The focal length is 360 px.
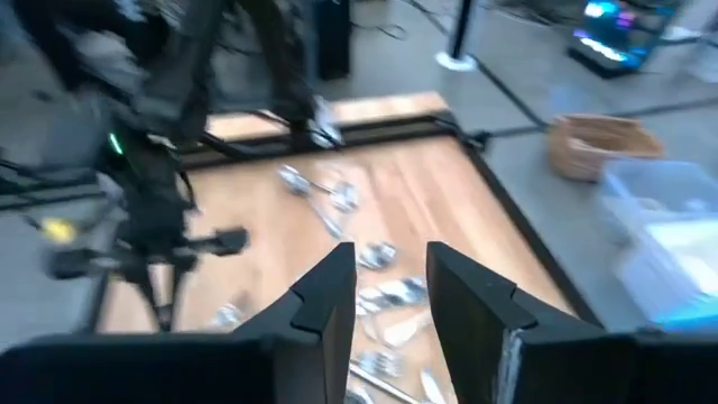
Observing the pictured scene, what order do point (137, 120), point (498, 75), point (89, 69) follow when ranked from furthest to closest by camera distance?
1. point (498, 75)
2. point (89, 69)
3. point (137, 120)

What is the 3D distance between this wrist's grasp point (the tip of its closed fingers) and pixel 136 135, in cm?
34.3

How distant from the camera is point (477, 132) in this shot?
33.13 inches

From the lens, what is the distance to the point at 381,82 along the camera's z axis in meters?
2.753

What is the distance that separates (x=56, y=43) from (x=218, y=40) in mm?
322

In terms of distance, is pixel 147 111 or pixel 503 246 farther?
pixel 503 246

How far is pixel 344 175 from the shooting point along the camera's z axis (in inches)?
30.66

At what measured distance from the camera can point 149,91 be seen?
15.79 inches

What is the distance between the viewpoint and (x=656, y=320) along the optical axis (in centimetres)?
143.6

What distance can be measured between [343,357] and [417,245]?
58.8 centimetres

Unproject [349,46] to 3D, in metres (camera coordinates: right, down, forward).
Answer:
(-0.055, -1.087, 2.588)

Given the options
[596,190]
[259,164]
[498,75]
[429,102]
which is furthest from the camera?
[498,75]

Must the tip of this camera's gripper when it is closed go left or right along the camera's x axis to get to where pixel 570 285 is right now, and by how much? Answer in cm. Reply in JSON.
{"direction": "right", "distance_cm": 33.7}

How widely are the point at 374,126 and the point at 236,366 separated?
0.866 metres

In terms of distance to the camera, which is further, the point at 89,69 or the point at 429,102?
the point at 429,102

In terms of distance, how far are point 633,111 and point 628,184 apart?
112.3 cm

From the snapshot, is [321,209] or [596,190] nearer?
[321,209]

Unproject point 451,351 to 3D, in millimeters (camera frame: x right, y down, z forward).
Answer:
(23, 36, 87)

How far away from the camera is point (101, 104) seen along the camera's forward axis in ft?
1.066

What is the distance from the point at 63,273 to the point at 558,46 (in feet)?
12.708

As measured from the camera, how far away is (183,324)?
0.547 m

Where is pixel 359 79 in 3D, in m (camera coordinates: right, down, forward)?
(0.018, -0.917, 2.776)

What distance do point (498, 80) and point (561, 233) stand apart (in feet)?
4.978

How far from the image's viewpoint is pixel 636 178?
5.860 feet

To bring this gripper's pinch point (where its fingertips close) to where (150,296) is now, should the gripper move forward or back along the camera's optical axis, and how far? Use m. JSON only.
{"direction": "forward", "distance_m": 0.241}

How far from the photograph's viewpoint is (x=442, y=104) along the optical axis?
38.02 inches

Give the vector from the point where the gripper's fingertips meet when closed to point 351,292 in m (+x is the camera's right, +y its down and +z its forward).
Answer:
(-0.012, 0.004, -0.020)
